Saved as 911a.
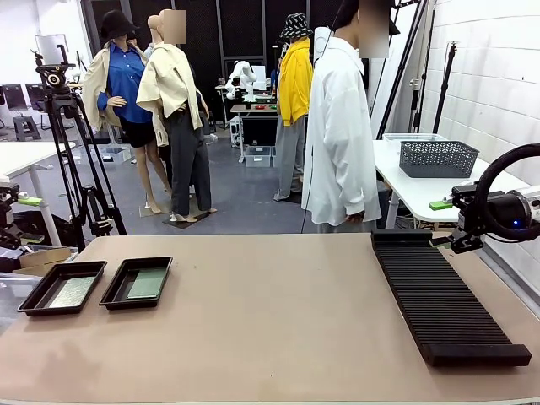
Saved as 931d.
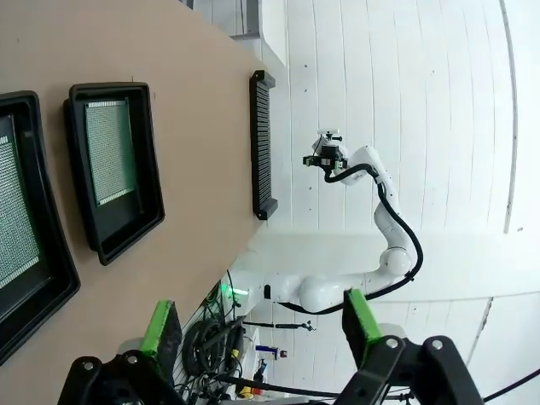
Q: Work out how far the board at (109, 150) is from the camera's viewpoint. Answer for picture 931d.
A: 0.33 m
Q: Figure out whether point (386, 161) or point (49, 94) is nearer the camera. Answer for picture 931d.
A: point (49, 94)
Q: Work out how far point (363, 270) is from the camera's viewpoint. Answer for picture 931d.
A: 2.10 m
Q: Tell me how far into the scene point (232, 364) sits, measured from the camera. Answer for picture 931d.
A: 1.08 m
